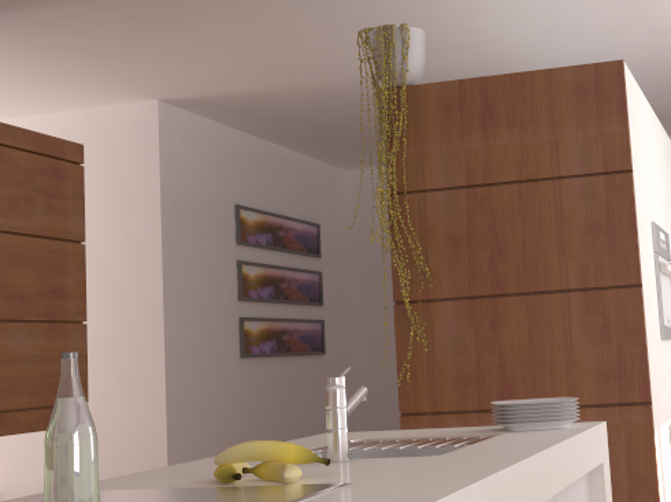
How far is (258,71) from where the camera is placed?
6.24 metres

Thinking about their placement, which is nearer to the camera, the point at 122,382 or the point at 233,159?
the point at 122,382

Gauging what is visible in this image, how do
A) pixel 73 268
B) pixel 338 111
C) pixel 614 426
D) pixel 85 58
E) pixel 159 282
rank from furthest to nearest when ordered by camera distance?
pixel 338 111 → pixel 159 282 → pixel 85 58 → pixel 73 268 → pixel 614 426

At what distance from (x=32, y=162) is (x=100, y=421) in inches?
86.6

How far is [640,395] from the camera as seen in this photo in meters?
4.10

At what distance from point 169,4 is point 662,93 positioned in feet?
11.2

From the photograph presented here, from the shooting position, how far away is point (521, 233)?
428cm

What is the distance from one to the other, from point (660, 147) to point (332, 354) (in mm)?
4153

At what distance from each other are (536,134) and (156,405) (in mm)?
3161

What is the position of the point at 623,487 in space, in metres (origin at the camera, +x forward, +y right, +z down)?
(4.09, 0.98, 0.80)

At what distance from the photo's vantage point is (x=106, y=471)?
675 cm

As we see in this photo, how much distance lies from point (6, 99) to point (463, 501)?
5303 millimetres

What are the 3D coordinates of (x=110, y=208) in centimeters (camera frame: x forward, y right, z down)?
(685, -124, -24)

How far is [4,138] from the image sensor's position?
4.83 meters

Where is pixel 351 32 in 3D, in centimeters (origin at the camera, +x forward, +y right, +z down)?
(555, 7, -101)

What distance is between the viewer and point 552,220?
4242 millimetres

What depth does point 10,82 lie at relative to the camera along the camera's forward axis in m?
6.27

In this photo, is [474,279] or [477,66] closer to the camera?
[474,279]

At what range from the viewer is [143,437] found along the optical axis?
6.68 metres

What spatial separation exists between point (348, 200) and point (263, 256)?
5.70ft

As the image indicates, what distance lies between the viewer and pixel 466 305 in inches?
171

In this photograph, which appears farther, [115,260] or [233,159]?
[233,159]

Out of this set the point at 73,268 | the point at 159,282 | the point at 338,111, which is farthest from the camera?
the point at 338,111
